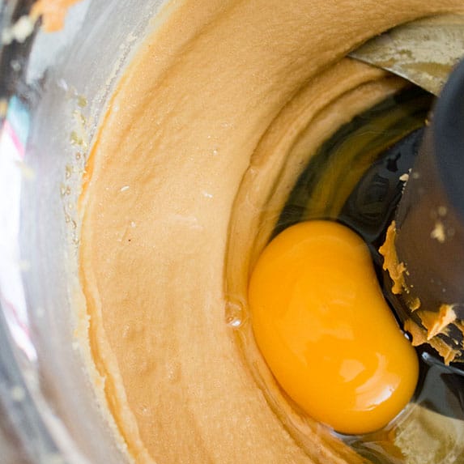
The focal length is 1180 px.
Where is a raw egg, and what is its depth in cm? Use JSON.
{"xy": [330, 329], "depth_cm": 23.9}
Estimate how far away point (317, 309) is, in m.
0.239
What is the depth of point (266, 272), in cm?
24.6
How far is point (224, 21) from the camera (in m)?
0.238
